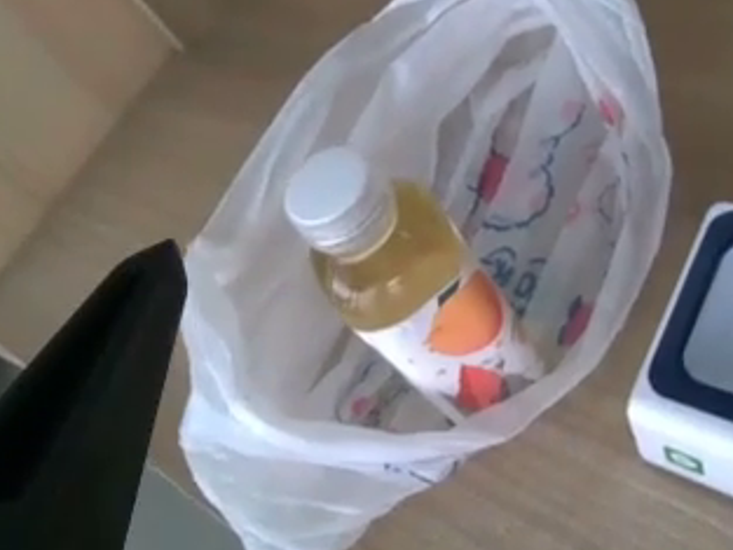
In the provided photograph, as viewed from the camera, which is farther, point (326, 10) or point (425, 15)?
point (326, 10)

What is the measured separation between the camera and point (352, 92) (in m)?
0.480

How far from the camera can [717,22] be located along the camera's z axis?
47.4 cm

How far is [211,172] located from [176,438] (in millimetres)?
241

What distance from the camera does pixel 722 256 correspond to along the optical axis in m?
0.318

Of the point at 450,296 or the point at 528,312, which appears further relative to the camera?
the point at 528,312

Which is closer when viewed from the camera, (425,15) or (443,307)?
(443,307)

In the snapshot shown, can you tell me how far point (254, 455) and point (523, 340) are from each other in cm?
14.4

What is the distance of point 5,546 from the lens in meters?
0.071

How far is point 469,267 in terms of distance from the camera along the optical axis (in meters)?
0.317

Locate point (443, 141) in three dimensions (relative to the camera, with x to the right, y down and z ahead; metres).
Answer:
(0.053, -0.089, 0.513)

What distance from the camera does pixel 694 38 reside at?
1.564 feet

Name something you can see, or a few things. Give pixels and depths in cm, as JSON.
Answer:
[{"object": "bag", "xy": [258, 466], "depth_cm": 38.8}, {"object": "bottle", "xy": [385, 256], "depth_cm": 29.4}]

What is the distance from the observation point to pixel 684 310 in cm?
31.7

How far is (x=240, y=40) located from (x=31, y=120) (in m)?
0.201

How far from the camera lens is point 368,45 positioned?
47.9cm

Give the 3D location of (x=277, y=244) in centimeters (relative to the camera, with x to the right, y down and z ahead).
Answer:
(-5.2, -1.8, 47.3)

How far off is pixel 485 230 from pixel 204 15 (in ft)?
1.466
